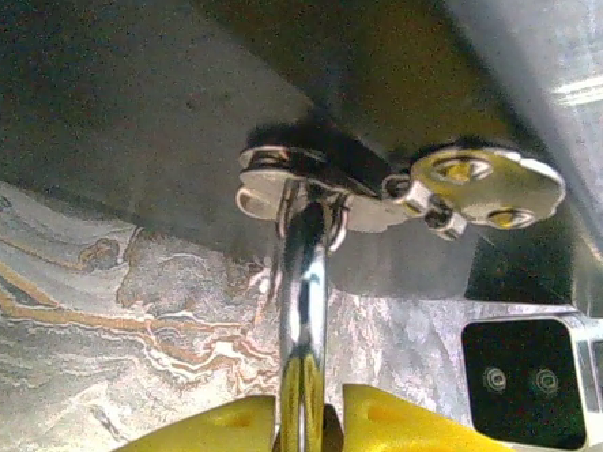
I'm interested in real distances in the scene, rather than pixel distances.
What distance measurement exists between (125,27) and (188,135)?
0.020 metres

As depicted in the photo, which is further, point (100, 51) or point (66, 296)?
point (66, 296)

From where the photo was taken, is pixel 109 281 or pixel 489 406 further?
pixel 489 406

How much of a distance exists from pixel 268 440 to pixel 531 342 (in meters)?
0.132

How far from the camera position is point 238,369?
0.146 m

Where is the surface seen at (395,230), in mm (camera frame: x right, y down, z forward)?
(16, 1, 92)

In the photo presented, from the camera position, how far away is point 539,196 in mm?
63

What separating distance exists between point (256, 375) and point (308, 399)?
0.092 metres

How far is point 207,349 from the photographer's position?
0.447 feet

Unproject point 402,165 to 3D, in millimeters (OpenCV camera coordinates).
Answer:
(12, -7, 63)

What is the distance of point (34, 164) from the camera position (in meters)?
0.076

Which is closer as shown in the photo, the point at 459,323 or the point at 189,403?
the point at 189,403

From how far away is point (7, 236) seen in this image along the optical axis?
0.317 ft

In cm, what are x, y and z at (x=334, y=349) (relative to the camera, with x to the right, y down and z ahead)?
(1.1, 4.2, 18.4)

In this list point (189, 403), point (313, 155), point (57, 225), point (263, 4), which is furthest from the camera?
point (189, 403)

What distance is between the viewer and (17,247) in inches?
3.86

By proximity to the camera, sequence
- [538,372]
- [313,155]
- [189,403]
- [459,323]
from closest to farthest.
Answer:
1. [313,155]
2. [189,403]
3. [538,372]
4. [459,323]

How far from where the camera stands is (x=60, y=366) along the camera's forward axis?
0.105m

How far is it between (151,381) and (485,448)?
0.079 metres

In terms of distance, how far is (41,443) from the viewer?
0.102 meters

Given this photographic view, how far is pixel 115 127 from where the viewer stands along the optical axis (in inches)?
2.40

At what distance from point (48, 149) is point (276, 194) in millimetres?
31

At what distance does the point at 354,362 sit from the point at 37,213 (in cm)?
12.7
